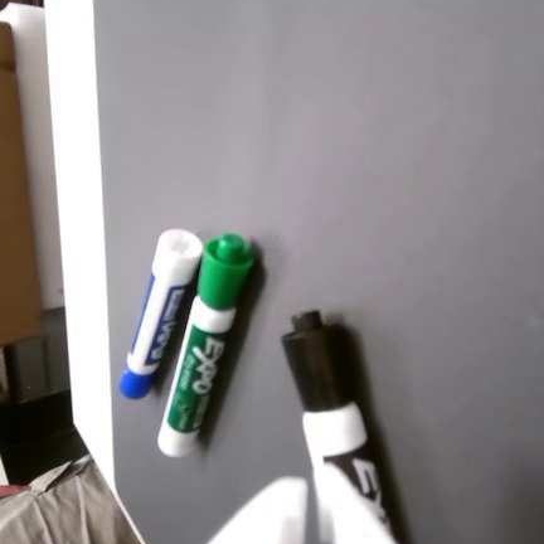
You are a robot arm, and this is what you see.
Estimate the distance that separates the blue marker seen at (160, 312) and the black marker seen at (328, 388).
A: 6 in B: 4 in C: 3 in
-> B
Which one is less deep in the scene, the blue marker seen at (160, 312) or the green marker seen at (208, 343)?
A: the blue marker B: the green marker
-> B
Would the blue marker seen at (160, 312) make it through a 2 in-wide passage?
A: No B: Yes
-> B
Say the depth of the black marker seen at (328, 388).
A: 15 in B: 5 in C: 8 in
-> B
